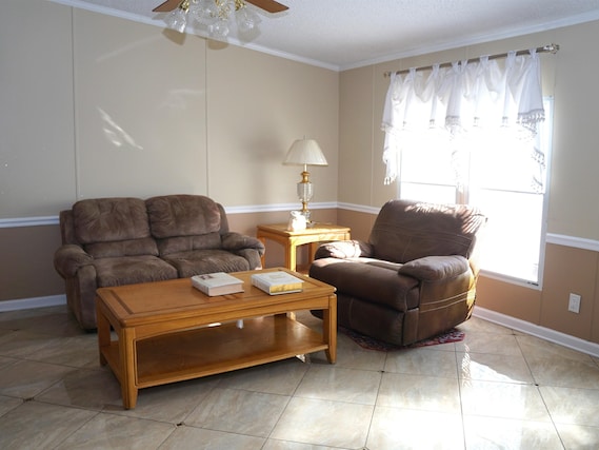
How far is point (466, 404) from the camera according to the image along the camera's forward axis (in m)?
2.78

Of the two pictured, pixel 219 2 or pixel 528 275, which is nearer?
pixel 219 2

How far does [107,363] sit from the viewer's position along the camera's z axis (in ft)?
10.1

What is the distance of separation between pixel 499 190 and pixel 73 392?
10.7 feet

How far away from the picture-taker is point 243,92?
16.7ft

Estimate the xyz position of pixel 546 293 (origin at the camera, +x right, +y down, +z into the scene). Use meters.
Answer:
(1.78, 0.49, 3.81)

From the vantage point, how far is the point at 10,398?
276cm

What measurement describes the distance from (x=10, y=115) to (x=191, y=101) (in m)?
1.47

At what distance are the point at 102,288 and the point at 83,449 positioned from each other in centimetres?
115

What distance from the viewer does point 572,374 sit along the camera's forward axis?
3176mm

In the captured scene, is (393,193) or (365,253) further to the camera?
(393,193)

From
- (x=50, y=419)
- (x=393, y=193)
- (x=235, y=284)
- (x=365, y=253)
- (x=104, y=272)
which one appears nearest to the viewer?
(x=50, y=419)

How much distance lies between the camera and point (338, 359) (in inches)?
131

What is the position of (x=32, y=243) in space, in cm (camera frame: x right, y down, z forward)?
(-211, 15, 421)

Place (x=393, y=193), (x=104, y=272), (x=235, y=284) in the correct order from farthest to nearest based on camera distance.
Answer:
(x=393, y=193), (x=104, y=272), (x=235, y=284)

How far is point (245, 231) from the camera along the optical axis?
17.3ft

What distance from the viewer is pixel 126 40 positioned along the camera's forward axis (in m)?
4.42

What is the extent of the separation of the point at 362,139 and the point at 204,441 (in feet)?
12.4

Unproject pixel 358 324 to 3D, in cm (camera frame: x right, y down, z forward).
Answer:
(40, 67, 360)

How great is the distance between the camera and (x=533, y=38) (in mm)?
3859

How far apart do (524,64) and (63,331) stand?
3.78 meters

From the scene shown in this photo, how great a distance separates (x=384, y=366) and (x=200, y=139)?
273 centimetres

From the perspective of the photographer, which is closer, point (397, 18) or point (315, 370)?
point (315, 370)
